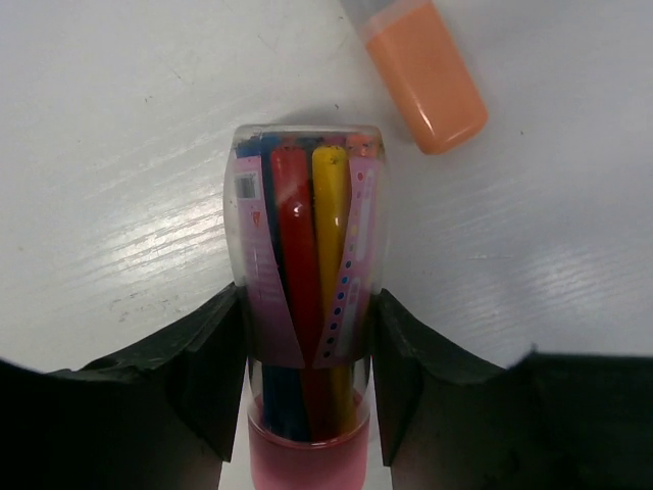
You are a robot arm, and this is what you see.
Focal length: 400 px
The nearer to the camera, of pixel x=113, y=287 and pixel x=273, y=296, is pixel x=273, y=296.
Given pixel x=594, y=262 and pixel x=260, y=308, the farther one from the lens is pixel x=594, y=262.
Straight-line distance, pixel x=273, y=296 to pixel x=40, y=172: 104 mm.
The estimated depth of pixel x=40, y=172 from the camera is 145 mm.
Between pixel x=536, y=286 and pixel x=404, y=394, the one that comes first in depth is pixel x=404, y=394.
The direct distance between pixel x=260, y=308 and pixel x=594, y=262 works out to 126 mm.
